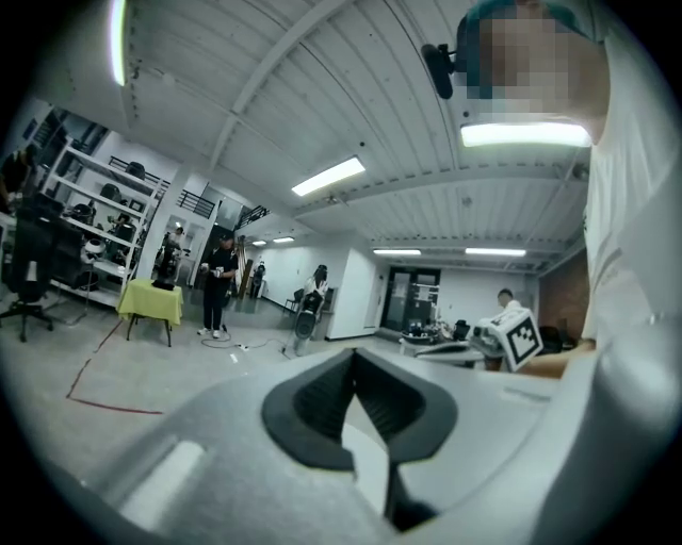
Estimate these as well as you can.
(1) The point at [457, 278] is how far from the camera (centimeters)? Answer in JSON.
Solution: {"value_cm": 443.6}
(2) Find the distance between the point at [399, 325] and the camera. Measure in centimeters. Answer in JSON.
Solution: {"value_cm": 509.1}
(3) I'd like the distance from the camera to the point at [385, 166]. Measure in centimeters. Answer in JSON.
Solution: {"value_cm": 198.4}
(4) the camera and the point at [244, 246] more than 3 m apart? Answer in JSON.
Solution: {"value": true}
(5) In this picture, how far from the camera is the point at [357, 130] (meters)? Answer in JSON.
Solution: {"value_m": 1.511}
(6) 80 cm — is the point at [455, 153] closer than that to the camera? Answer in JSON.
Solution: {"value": false}
